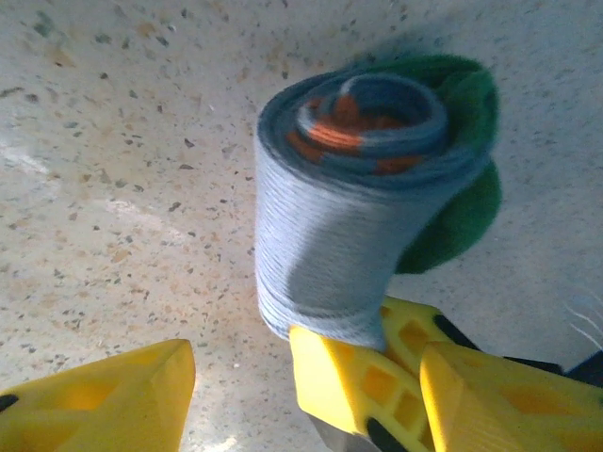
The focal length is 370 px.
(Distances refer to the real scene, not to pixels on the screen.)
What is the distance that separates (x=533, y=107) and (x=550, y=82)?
0.010 metres

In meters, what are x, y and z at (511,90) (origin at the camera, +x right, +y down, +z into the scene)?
(0.079, -0.051, 0.137)

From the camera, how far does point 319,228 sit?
0.082 meters

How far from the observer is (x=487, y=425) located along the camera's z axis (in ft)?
0.199

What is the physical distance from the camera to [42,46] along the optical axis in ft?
0.252

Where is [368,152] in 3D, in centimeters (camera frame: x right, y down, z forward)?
(1.4, -1.5, 7.6)

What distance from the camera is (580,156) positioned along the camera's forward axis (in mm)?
184

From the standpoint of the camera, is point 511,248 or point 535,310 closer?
point 511,248

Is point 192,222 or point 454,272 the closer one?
point 192,222

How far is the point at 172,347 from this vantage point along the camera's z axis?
3.28 inches

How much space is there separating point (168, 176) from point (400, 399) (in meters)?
0.099

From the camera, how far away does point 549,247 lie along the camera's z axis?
23.9cm

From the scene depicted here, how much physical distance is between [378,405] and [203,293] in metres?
0.075

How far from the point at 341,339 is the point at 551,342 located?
400 mm

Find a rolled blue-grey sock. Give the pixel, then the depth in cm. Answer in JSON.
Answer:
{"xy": [349, 217], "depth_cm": 7.8}

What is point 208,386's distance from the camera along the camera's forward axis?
0.187 meters

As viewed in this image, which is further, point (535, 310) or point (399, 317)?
point (535, 310)

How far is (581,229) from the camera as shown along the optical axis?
24.0 centimetres
